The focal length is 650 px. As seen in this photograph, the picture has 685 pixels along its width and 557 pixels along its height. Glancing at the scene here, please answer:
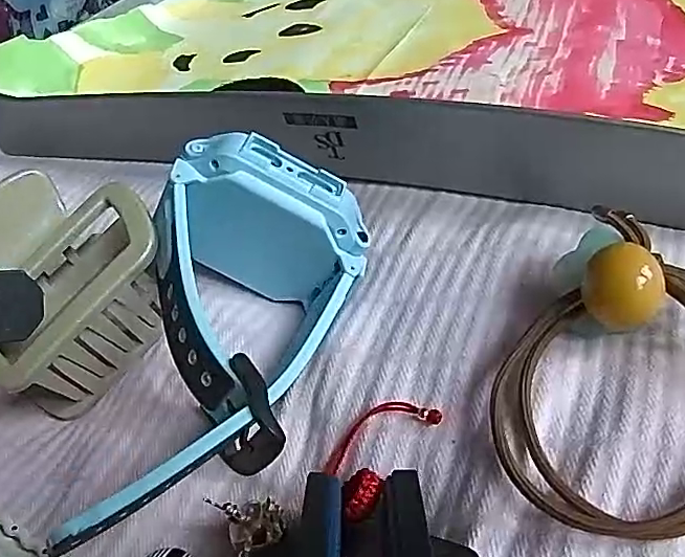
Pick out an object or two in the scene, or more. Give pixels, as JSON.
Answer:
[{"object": "red cord charm", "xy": [363, 492]}]

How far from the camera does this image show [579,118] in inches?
6.05

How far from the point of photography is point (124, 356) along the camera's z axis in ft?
0.504

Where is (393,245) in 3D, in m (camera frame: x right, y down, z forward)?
(0.014, -0.009, 0.173)

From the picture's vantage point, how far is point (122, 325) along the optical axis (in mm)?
150

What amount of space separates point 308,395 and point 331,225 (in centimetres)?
4.2

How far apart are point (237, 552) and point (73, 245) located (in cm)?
9.0

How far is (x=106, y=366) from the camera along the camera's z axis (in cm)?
15.2

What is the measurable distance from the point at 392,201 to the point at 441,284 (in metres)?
0.041

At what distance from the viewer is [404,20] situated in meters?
0.315

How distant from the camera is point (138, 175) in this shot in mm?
228

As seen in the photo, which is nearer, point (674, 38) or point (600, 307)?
point (600, 307)

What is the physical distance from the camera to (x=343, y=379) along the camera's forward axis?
5.59 inches

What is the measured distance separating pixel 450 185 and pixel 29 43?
0.231m

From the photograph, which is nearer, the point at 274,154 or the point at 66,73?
the point at 274,154

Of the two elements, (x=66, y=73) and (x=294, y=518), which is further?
(x=66, y=73)

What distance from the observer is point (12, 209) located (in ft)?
0.531

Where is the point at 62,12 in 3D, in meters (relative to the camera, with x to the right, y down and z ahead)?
(-0.474, -0.462, 0.958)
